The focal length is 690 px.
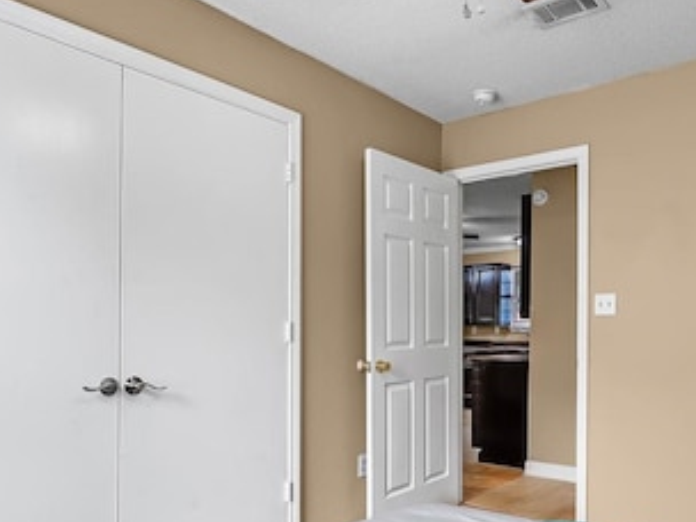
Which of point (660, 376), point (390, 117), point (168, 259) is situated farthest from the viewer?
point (390, 117)

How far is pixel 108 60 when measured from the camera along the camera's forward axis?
8.78 ft

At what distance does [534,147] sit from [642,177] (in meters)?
0.70

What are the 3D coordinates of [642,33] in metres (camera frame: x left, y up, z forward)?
(-1.35, 1.04, 3.06)

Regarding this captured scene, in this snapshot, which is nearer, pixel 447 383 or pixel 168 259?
pixel 168 259

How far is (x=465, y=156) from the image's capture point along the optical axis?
440cm

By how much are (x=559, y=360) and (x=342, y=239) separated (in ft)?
8.06

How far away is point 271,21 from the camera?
3150mm

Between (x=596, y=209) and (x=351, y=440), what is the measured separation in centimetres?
182

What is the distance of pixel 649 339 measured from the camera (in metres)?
3.46

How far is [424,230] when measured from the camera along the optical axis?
4005mm

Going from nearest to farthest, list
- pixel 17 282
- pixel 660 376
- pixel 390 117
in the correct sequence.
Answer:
1. pixel 17 282
2. pixel 660 376
3. pixel 390 117

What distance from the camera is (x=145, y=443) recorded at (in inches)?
108

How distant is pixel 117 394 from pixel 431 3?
199 centimetres

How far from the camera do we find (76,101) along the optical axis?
8.49 feet

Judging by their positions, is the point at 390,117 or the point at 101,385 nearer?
the point at 101,385

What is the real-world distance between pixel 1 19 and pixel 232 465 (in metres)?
1.92

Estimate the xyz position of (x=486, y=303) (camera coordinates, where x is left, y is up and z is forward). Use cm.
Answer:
(-173, -52, 846)

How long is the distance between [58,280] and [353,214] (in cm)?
164

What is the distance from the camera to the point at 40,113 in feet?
8.15

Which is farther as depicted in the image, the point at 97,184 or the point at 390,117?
the point at 390,117

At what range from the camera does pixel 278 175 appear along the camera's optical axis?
3.30 metres

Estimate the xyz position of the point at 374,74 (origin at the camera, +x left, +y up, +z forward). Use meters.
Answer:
(-0.15, 1.00, 3.71)
